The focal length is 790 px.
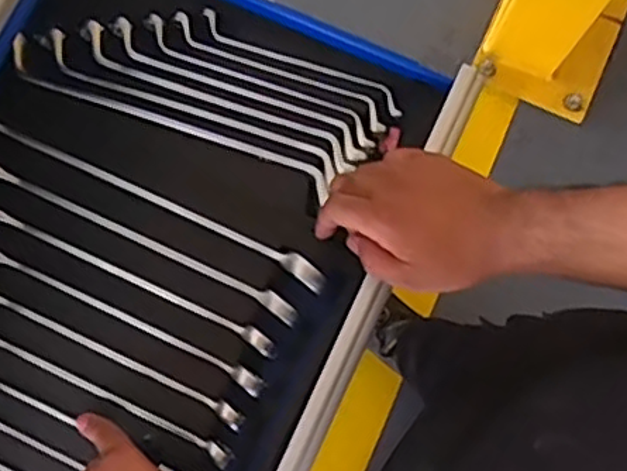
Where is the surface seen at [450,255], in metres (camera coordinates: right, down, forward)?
(0.090, 0.013, 0.521)

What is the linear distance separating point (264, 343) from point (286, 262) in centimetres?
6.2

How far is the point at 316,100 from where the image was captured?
631 millimetres

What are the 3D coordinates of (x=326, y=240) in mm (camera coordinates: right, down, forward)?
(10, 4, 598)

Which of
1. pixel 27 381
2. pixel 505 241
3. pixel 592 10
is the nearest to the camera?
pixel 505 241

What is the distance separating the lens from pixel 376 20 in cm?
170.6

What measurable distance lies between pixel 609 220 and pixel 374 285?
0.172 m

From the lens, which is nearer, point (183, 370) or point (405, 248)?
point (405, 248)

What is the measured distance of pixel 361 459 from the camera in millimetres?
1355

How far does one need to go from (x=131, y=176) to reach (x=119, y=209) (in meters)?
0.027

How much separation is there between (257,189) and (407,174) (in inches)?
5.06

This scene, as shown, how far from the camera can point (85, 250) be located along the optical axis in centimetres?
60.9

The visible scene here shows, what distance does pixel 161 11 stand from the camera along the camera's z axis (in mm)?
646

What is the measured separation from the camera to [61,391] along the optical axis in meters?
0.591

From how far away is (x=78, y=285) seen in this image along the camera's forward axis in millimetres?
604

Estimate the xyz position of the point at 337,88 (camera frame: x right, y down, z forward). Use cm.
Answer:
(1.9, -11.9, 63.3)

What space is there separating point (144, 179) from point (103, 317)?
11.1 centimetres

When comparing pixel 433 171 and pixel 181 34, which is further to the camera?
pixel 181 34

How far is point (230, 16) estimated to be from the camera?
64.6 centimetres

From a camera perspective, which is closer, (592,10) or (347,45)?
(347,45)

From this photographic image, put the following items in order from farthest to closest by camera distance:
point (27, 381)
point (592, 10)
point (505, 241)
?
point (592, 10), point (27, 381), point (505, 241)

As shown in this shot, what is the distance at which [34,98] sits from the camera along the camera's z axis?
62.5cm

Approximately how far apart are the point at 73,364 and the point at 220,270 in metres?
0.131
